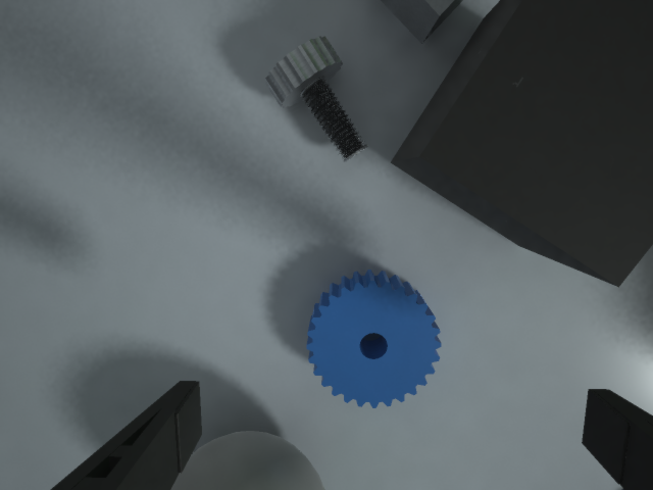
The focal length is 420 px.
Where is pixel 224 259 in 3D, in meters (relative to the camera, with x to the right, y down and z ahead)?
(-0.038, 0.006, 0.158)

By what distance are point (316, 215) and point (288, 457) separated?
0.083 m

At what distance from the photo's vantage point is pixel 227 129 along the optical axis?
0.491 feet

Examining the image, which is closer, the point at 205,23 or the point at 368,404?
the point at 205,23

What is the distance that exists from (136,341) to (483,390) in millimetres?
137

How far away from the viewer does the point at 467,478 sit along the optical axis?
0.558 ft

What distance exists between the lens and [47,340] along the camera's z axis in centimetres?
16.6

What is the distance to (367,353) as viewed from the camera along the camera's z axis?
0.149m

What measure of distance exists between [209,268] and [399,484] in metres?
0.116

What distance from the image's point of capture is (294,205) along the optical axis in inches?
6.05

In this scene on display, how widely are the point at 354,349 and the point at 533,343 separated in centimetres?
7.0

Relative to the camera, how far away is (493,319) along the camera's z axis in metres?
0.158

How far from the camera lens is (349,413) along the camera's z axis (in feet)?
0.548

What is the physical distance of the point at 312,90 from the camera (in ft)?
0.430

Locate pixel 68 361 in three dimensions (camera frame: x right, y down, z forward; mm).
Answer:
(-102, 46, 167)
